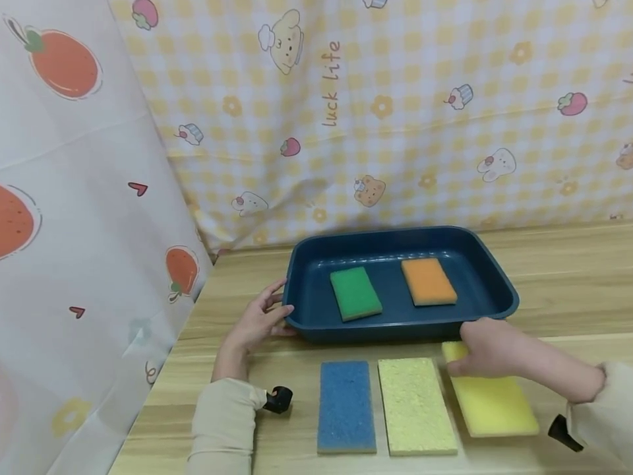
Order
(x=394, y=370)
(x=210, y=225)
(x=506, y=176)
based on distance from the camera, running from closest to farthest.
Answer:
(x=394, y=370) < (x=506, y=176) < (x=210, y=225)

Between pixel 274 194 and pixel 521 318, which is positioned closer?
pixel 521 318

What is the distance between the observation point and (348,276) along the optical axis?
58.0cm

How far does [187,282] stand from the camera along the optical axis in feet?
1.969

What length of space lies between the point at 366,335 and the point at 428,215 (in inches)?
12.31

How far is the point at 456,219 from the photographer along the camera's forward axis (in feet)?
2.111

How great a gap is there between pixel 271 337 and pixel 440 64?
542 millimetres

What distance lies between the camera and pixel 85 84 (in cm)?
41.2

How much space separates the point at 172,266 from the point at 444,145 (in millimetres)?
542

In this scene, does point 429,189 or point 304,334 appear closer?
point 304,334

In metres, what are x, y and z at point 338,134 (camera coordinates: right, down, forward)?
(0.041, -0.209, 0.559)

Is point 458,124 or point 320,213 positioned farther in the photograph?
point 320,213

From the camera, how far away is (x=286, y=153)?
56.4 centimetres

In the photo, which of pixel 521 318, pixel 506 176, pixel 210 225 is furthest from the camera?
pixel 210 225

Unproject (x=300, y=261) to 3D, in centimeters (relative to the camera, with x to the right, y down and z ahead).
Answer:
(-3.4, 5.7, 65.3)

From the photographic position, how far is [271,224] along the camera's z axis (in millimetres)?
694

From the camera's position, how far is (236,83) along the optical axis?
471mm

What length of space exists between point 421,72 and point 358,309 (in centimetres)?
43.1

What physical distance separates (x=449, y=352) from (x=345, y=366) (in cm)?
14.2

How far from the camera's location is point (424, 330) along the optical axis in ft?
1.511

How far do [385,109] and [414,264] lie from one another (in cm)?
30.9

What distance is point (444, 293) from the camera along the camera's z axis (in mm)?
501

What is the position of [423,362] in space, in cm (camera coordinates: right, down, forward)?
(15.0, 19.4, 42.4)
